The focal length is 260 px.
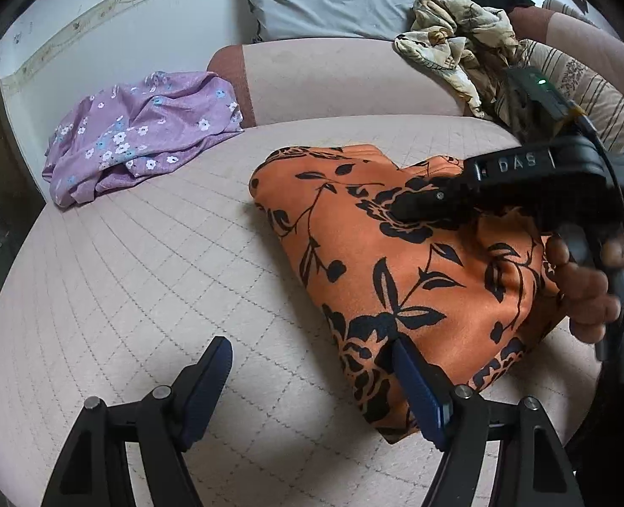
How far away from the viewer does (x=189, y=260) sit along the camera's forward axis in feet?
0.783

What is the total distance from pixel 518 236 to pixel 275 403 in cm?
18.3

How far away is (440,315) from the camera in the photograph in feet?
0.381

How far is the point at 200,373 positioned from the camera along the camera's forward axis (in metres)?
0.080

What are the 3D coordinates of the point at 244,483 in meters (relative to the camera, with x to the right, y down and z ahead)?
(-0.040, 0.134, 0.104)

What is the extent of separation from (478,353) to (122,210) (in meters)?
0.453

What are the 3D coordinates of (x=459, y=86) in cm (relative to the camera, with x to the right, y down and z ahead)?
(42.6, -49.4, 55.1)

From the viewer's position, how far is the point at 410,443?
11.9 centimetres

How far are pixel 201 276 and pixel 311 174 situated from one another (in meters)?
0.134

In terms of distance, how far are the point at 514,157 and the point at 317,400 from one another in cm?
17.1

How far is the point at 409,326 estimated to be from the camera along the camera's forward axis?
119 millimetres

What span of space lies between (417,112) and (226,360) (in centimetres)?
74.9

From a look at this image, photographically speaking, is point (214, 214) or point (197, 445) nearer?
point (197, 445)

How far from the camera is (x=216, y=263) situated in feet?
0.771

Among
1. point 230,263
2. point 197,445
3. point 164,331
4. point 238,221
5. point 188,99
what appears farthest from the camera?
point 188,99

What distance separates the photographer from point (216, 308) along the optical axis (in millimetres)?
200

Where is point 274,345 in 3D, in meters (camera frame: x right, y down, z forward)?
(-0.027, 0.065, 0.176)

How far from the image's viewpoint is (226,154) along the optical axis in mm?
421

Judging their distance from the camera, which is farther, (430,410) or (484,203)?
(484,203)

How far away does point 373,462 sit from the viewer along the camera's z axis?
0.113 metres

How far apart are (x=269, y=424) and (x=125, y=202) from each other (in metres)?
0.393

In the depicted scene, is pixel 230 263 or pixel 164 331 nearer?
pixel 164 331

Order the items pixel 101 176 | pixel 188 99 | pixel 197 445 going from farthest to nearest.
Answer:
pixel 188 99 > pixel 101 176 > pixel 197 445
